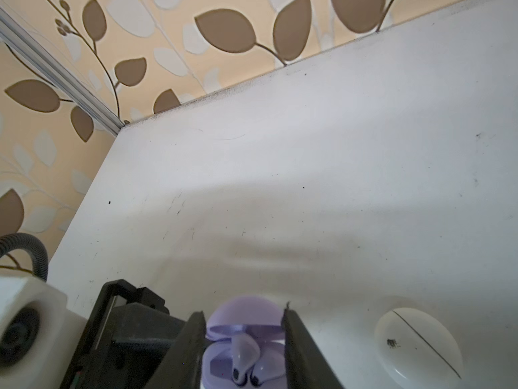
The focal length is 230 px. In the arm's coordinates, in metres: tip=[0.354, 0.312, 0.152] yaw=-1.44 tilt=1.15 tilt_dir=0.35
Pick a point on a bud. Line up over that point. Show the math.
Bud: at (245, 348)
Where the gripper would land: (310, 349)
Offset right in the image ≈ -0.007 m
Offset up in the image ≈ -0.006 m
Image right, in the arm's axes = (cos(yaw), sin(yaw)) = (cos(-1.44), sin(-1.44)) = (0.130, -0.991)
Image up, in the arm's axes = (-sin(yaw), cos(yaw)) = (0.991, 0.130)
Move = offset right × image right + offset up × image up = -0.007 × (0.130, -0.991) + (-0.006) × (0.991, 0.130) = (-0.007, 0.006) m
Goal = tip + move = (0.354, 0.312) + (-0.007, 0.006) = (0.347, 0.318) m
Distance to move = √((-0.007)² + 0.006²) = 0.009 m
Lined up to begin with (within 0.02 m)? 0.009 < 0.02, so yes
